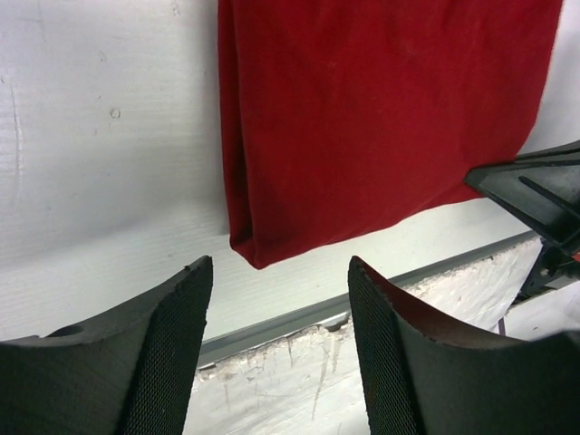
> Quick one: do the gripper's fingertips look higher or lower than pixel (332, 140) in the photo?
lower
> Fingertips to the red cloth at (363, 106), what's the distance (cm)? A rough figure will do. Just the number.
9
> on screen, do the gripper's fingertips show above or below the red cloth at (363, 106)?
below
